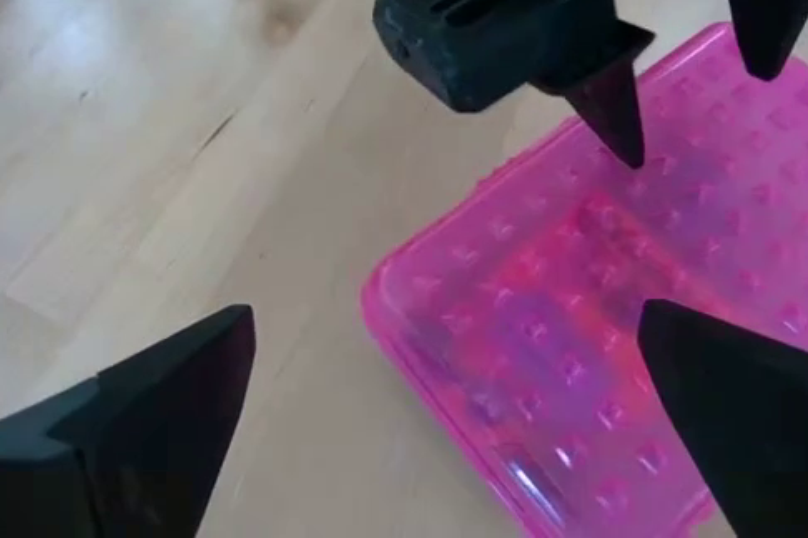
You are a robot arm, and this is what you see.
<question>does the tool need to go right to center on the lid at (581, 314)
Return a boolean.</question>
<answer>true</answer>
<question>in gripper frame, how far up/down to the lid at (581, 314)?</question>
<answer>1.8 in down</answer>
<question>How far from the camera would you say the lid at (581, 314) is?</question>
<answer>approximately 8.2 in</answer>
